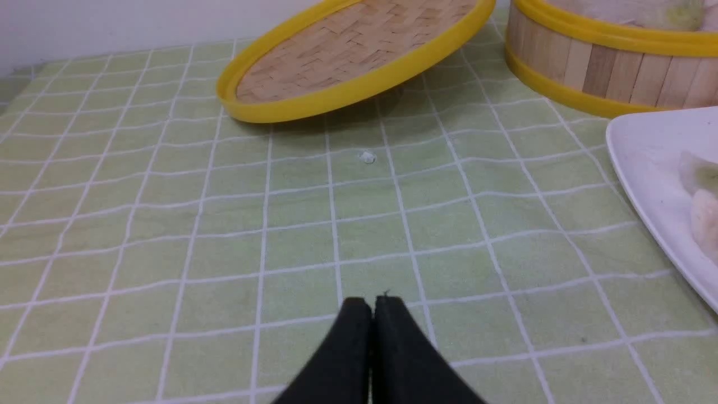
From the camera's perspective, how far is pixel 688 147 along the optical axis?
0.356 m

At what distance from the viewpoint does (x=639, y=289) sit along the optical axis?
281 millimetres

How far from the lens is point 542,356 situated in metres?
0.257

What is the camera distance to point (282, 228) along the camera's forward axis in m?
0.345

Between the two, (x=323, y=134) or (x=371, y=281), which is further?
(x=323, y=134)

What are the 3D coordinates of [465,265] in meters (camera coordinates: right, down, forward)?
(0.063, 0.035, 0.306)

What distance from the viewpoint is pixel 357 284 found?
0.303 meters

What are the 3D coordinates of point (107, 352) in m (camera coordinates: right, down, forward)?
(-0.141, 0.080, 0.283)

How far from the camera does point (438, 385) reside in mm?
79

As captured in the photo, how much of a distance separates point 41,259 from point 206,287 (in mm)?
126

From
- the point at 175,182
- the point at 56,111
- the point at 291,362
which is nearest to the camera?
the point at 291,362

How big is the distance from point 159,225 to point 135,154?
105 millimetres

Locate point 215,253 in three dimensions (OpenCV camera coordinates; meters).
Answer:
(-0.096, 0.030, 0.332)

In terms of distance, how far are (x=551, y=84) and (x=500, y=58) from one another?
0.282 feet

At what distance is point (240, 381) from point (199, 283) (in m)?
0.077

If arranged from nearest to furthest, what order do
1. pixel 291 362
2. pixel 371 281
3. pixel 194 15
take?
1. pixel 291 362
2. pixel 371 281
3. pixel 194 15

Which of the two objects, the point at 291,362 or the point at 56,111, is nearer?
the point at 291,362

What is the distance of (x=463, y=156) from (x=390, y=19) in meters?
0.207

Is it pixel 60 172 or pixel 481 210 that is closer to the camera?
pixel 481 210

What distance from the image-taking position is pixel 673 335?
0.259m

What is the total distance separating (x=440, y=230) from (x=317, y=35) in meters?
0.313

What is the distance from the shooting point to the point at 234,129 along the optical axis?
44.6 centimetres

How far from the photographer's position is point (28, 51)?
0.582 metres
